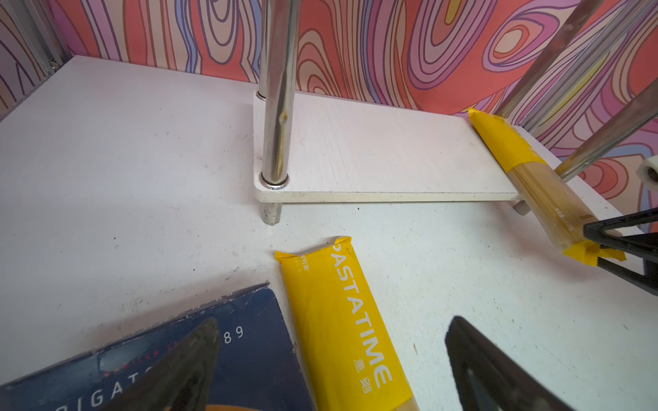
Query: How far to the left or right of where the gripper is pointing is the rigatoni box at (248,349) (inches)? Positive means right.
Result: -2.0
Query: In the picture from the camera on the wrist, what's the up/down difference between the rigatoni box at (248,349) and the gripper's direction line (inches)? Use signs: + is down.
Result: +2.2
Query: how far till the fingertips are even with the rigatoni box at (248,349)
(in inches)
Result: 1.2
